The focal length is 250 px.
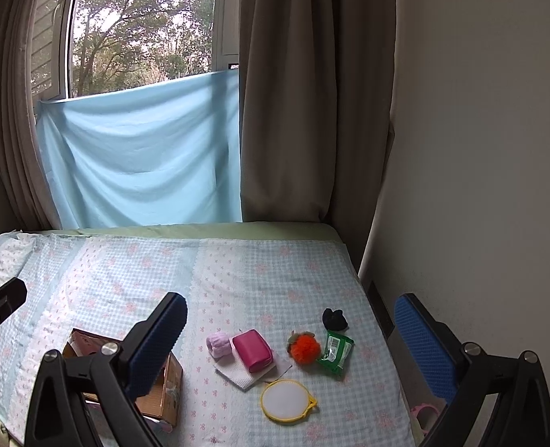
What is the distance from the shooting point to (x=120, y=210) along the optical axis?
1.198 metres

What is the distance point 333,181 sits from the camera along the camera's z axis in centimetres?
96.3

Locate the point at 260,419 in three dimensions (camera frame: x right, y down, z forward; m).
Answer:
(-0.038, 0.426, 0.413)

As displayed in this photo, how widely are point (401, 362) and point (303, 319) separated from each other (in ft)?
1.414

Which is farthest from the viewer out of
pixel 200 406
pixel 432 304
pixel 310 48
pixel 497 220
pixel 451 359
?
pixel 310 48

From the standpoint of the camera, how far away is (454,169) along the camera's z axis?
497 millimetres

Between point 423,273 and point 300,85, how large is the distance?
2.349 feet

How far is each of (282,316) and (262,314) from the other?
5.9 cm

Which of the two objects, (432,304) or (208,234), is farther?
(208,234)

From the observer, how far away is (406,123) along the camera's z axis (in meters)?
0.698

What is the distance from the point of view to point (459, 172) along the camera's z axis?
0.477 meters

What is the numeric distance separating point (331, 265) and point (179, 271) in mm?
525

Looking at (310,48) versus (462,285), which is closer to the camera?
(462,285)

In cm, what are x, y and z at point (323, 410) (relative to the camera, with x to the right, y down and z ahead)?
(10.1, 41.4, 42.4)

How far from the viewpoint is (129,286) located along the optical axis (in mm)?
724

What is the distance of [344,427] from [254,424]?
0.644 feet

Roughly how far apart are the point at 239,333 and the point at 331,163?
2.245ft

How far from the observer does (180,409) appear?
0.416 metres

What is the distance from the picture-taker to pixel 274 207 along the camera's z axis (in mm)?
1032

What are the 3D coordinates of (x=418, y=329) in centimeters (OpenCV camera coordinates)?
(5.9, 4.4, 8.3)

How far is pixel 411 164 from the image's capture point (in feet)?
2.284

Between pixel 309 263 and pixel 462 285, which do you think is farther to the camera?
pixel 309 263

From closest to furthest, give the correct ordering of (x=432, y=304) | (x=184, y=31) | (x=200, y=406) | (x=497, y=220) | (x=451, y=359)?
(x=451, y=359) < (x=497, y=220) < (x=200, y=406) < (x=432, y=304) < (x=184, y=31)
